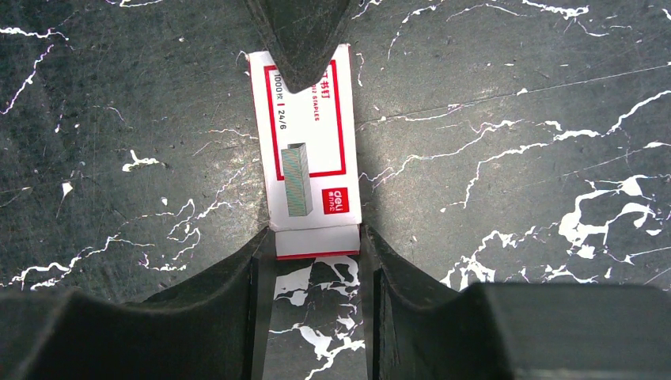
Input: What's the depth of the spot at column 187, row 274 in this frame, in metres? Leave out the unit.
Output: 0.156
Input: Which lies at the greater depth: the spot at column 562, row 256 or the spot at column 432, row 288?
Output: spot at column 562, row 256
Input: For the log: distance between the spot at column 499, row 33 and the spot at column 187, row 274, in metres? Leave out the unit.
Output: 0.169
Input: Depth of the spot at column 396, row 173 from the viewer, in metres? Leave out the unit.
Output: 0.148
Input: Where along the depth axis is the spot at column 597, row 81, counting from the camera, in metres? Leave out the unit.
Output: 0.142
Input: Find the depth of the spot at column 517, row 70. Measure in metres. Leave out the unit.
Output: 0.141
Input: Depth to the spot at column 499, row 33, please. Measure in metres. Leave out the unit.
Output: 0.139
